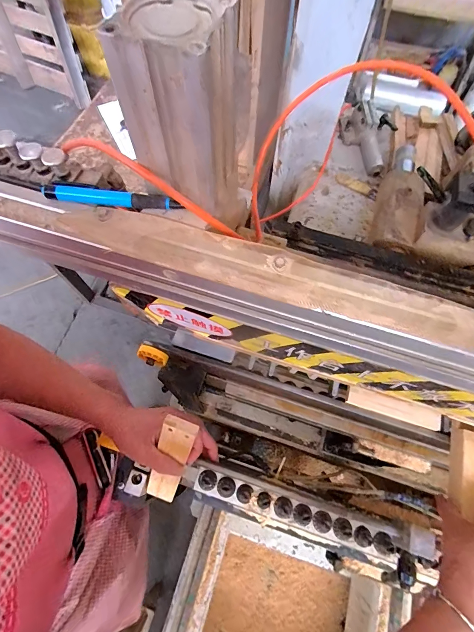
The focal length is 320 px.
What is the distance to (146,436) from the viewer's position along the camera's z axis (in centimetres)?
39.3

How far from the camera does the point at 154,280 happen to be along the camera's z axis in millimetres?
304

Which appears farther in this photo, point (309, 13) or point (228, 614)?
point (228, 614)

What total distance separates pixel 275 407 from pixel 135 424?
11.24 inches

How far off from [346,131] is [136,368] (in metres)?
1.109

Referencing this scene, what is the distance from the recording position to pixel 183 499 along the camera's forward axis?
1218 millimetres

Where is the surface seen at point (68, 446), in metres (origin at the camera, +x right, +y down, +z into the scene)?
(-0.238, 0.184, 0.445)

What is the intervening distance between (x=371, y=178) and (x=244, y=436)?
838 millimetres

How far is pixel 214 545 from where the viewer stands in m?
0.921

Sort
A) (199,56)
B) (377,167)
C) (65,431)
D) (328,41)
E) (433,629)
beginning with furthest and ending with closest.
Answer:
(377,167) > (328,41) > (65,431) > (433,629) > (199,56)

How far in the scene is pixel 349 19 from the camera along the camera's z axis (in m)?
0.572

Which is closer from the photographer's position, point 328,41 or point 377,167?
point 328,41

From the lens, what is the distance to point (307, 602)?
3.512 ft

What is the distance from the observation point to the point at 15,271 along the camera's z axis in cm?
152.5

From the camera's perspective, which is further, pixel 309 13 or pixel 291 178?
pixel 291 178

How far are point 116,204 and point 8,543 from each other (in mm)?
256

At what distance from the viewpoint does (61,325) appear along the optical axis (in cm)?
146.5

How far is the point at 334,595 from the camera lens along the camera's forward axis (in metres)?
1.069

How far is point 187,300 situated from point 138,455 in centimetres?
21.4

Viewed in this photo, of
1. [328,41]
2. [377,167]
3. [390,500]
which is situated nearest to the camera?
[390,500]

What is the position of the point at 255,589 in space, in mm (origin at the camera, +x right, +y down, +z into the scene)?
(62, 944, 1087)

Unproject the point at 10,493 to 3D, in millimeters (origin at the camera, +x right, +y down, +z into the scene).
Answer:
(-154, 121, 215)

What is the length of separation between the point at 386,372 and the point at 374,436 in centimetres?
31.3
